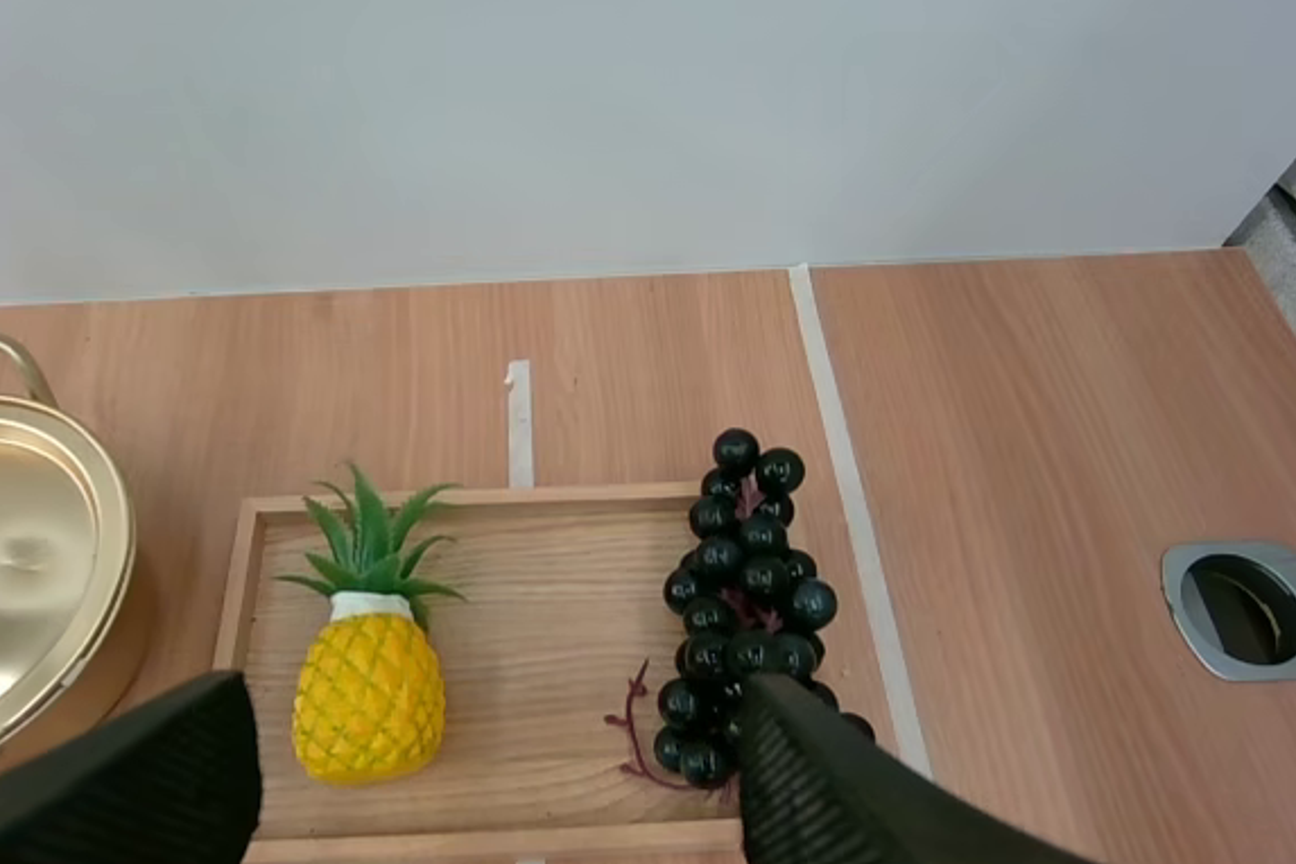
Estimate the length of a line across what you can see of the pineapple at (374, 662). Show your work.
True size ~ 12.0 cm
Edge pixels: (364, 477), (381, 778)
Apparent size = sqrt((381 - 364)**2 + (778 - 477)**2) = 301 px
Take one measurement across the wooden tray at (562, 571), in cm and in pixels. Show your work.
True size ~ 15.7 cm
Edge pixels: (468, 491), (481, 855)
Apparent size = sqrt((481 - 468)**2 + (855 - 491)**2) = 364 px
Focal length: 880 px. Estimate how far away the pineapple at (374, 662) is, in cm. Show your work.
Depth = focal length * true size / apparent size = 880 * 12.0 / 301 = 35.1 cm
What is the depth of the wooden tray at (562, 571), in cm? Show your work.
Depth = focal length * true size / apparent size = 880 * 15.7 / 364 = 38.0 cm
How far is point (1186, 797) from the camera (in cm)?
36.3
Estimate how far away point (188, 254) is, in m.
0.474
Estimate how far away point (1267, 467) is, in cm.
44.2
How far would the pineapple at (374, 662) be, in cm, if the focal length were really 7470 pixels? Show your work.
Depth = focal length * true size / apparent size = 7470 * 12.0 / 301 = 297.8 cm
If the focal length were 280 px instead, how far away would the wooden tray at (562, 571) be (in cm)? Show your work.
Depth = focal length * true size / apparent size = 280 * 15.7 / 364 = 12.1 cm
